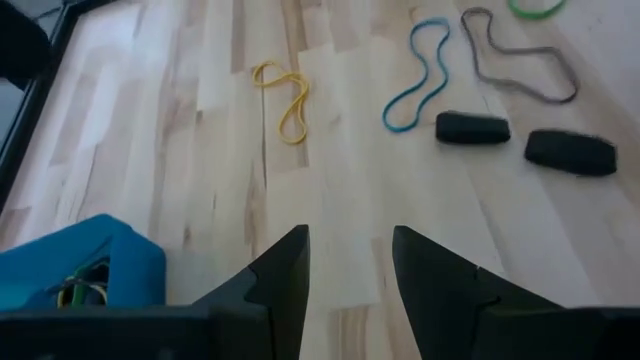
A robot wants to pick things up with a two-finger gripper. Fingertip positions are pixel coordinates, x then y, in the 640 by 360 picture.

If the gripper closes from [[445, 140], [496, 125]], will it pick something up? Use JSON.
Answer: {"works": false, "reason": "too_narrow"}

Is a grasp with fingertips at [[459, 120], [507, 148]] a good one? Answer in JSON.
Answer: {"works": false, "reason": "finger_hits_object"}

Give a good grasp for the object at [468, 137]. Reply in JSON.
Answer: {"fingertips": [[470, 112], [470, 155]]}

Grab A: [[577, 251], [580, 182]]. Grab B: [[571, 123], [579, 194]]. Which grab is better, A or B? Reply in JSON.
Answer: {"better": "B", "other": "misses"}

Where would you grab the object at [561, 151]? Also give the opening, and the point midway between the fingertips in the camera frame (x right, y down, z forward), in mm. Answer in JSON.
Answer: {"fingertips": [[509, 153], [627, 165]], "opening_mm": 74, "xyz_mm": [180, -18, 238]}

